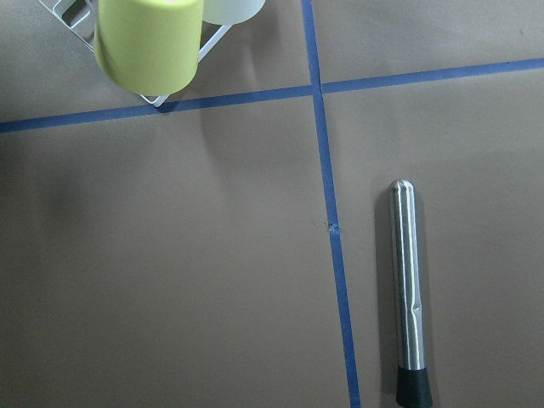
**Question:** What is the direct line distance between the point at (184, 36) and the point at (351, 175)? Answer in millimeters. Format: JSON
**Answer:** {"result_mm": 199}

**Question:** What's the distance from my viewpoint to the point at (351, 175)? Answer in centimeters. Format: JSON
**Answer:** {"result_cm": 38.0}

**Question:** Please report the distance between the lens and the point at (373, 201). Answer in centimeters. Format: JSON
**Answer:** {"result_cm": 38.0}

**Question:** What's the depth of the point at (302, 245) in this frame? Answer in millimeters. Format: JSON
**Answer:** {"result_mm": 379}

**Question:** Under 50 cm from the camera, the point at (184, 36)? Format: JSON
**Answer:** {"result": true}

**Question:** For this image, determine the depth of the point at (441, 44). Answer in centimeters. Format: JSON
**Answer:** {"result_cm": 38.1}

